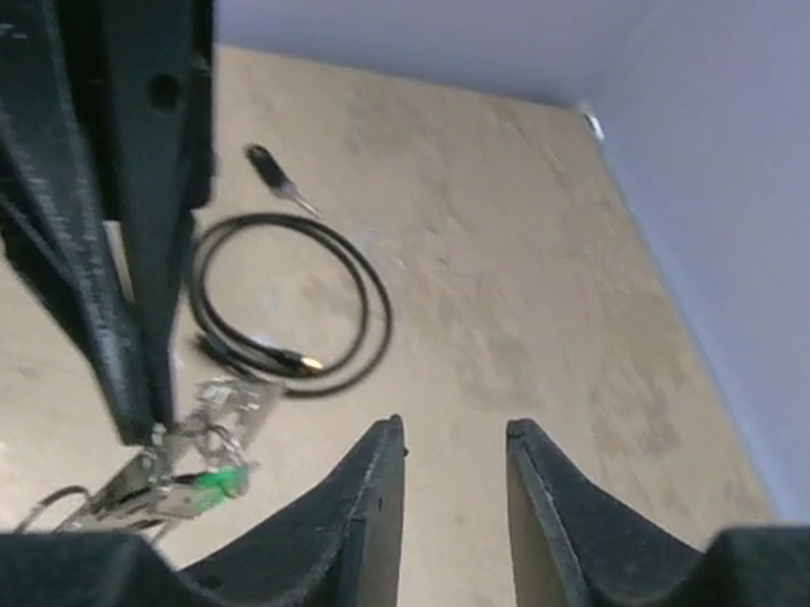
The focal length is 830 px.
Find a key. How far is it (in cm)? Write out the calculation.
Location: (265, 164)
Endpoints: (249, 146), (298, 206)
Apparent size = sqrt((298 - 249)**2 + (206 - 146)**2) = 77 px
Actual size ~ 6.8 cm
Distance from the camera = focal length * actual size / apparent size = 830 * 6.8 / 77 = 73.3 cm
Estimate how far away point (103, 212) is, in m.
0.196
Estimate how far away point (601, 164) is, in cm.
97.6
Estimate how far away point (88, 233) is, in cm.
18.8
